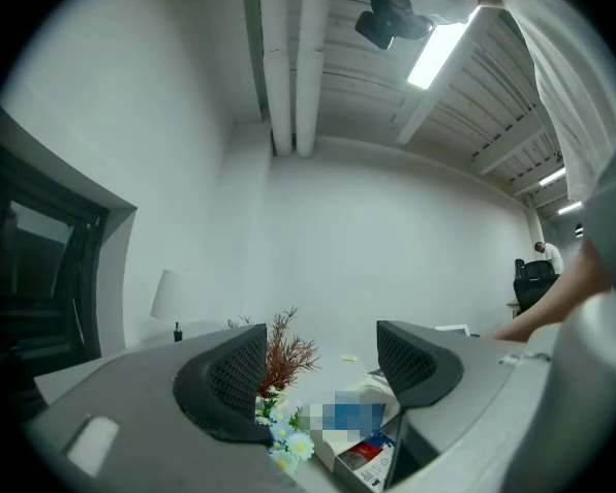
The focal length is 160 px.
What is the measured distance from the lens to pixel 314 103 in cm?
89.7

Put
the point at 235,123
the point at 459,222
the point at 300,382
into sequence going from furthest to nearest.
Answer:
the point at 459,222, the point at 235,123, the point at 300,382

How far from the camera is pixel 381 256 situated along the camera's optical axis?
1.292 metres

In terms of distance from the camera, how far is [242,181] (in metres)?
1.139

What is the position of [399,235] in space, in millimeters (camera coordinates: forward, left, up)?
(1327, -857, 104)

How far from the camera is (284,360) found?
1.012 ft

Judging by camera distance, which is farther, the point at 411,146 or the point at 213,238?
the point at 411,146

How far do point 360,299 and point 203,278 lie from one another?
4.025 ft

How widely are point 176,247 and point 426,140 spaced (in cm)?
272.9

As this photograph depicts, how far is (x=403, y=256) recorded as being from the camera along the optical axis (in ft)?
4.264

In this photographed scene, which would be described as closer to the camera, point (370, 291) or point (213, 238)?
point (213, 238)

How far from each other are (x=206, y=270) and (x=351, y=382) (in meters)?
1.095

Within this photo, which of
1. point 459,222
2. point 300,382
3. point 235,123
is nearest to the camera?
point 300,382

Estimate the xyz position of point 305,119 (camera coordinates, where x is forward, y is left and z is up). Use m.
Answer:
(1.022, 0.030, 1.003)

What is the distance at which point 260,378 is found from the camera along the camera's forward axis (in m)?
0.096

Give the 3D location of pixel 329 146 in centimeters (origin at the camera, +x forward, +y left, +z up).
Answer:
(143.9, -21.3, 104.6)

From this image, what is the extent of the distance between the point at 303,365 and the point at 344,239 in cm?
108.9

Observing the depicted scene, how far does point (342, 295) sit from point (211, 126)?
5.470 feet

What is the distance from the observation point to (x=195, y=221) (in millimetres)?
921

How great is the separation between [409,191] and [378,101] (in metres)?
1.010

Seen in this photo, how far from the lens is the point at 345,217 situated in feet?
4.359

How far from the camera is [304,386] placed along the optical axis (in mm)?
426
